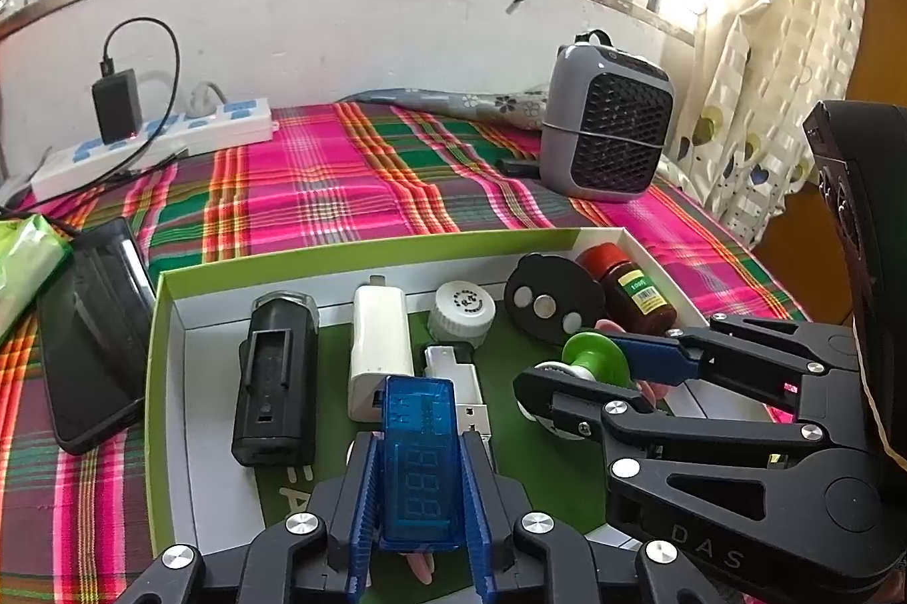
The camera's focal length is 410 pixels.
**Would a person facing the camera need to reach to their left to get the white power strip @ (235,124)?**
no

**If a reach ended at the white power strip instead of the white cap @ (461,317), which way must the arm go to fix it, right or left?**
right

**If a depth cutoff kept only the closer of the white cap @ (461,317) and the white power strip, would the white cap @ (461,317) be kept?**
yes

